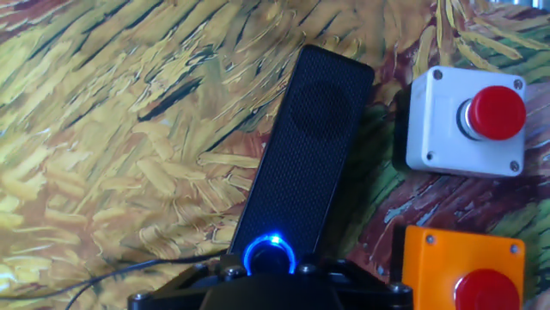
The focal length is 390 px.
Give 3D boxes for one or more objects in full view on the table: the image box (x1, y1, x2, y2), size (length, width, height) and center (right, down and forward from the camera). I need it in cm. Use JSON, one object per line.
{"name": "white box with red button", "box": [406, 66, 526, 177], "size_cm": [7.3, 7.2, 9.6], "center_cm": [13.5, -2.1, 28.6]}

